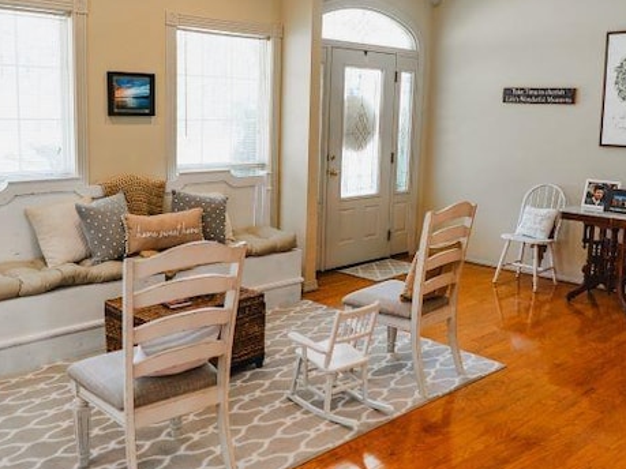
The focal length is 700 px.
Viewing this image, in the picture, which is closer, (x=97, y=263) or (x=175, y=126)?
(x=97, y=263)

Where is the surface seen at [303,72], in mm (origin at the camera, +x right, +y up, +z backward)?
(-76, 1289, -5504)

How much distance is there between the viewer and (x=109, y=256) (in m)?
4.37

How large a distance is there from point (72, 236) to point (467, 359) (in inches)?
102

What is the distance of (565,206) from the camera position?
611cm

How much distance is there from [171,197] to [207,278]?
2.64 m

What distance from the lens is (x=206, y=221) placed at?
4.88 metres

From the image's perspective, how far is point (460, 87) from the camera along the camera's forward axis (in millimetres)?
6873

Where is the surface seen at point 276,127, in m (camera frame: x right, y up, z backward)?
(-0.31, 0.89, -5.75)

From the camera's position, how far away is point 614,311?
540 centimetres

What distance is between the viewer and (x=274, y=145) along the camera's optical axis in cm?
578

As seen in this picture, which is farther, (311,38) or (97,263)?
(311,38)

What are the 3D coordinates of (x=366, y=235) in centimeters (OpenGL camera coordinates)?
(52, -1, -677)

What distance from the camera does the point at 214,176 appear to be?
5.40 meters

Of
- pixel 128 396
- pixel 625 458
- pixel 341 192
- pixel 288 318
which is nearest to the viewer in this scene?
pixel 128 396

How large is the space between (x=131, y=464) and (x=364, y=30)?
15.7 ft

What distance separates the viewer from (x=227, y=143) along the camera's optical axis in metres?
5.55

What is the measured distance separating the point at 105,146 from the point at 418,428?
2824 millimetres

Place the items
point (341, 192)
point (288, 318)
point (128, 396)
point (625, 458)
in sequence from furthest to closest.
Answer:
point (341, 192), point (288, 318), point (625, 458), point (128, 396)

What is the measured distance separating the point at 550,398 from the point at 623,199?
2439 millimetres

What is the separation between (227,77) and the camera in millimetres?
5432

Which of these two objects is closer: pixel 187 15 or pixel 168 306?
pixel 168 306

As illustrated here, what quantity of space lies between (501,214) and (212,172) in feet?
9.63
